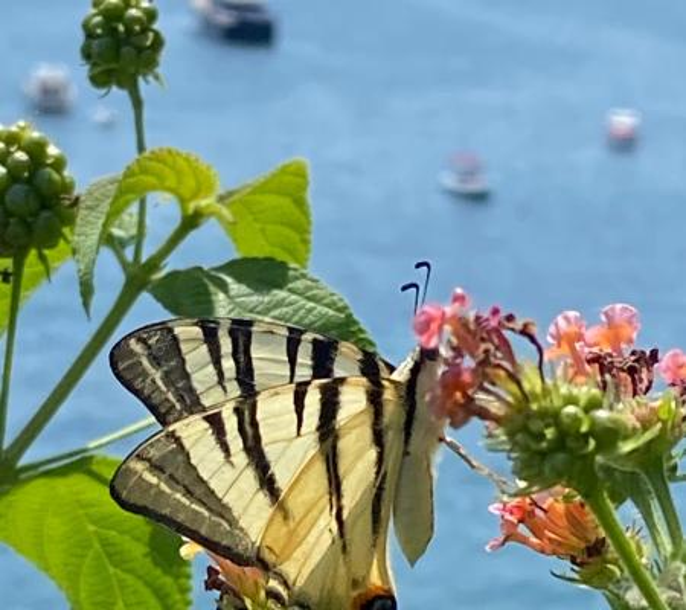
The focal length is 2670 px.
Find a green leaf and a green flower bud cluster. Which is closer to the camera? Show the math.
Green leaf: pixel (259, 296), depth: about 39.1 cm
Green flower bud cluster: pixel (563, 435), depth: about 29.7 cm
Compare the depths: 29.7 < 39.1
Closer: green flower bud cluster
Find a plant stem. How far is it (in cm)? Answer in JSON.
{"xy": [139, 150], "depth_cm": 42.1}
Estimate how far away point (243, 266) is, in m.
0.397
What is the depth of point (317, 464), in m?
0.350
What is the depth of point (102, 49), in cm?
43.7
